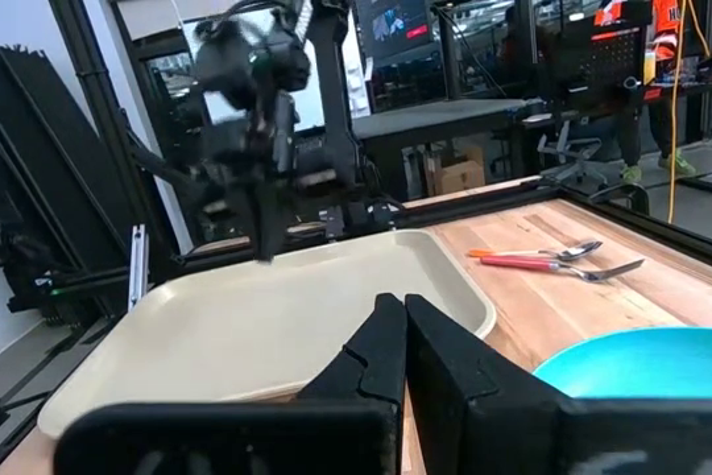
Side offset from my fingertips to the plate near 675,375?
I'd say 22.3 centimeters to the right.

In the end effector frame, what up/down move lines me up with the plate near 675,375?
The plate near 675,375 is 15.1 centimeters down.

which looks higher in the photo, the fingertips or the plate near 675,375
The fingertips are higher in the photo.

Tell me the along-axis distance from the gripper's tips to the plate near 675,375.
Approximately 16.8 centimeters.

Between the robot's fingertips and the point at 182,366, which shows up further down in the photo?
In the photo, the point at 182,366 appears further down.

